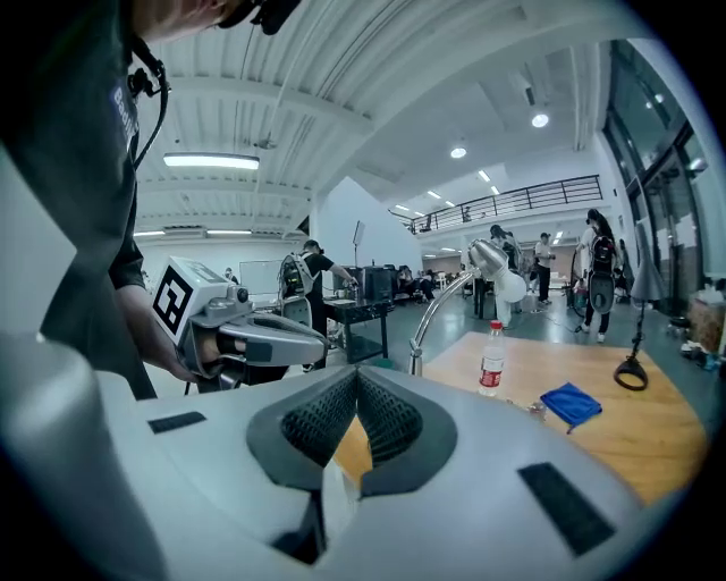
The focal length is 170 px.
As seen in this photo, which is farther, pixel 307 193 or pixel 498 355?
pixel 307 193

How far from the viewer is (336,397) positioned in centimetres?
8.6

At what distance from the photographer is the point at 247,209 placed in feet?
11.643

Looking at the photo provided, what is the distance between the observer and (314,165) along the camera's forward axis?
2.350 meters

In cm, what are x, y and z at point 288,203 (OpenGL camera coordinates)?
(-164.9, 188.8, -349.0)

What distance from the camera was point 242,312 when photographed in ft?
0.577

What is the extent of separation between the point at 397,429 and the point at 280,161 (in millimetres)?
3102

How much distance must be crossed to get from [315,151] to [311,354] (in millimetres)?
2797

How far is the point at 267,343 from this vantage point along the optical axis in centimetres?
14.1

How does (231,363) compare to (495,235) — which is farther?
(495,235)

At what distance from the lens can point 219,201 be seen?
9.472 ft

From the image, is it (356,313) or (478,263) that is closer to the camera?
(478,263)

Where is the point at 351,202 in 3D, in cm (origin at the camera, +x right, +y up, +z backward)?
(-22.4, 180.0, -342.8)

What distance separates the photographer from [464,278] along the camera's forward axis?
0.810 ft

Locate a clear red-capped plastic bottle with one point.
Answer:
(490,358)

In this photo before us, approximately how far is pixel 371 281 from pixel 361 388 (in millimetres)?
3659

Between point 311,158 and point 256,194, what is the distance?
1.227 metres

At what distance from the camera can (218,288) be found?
15.6cm
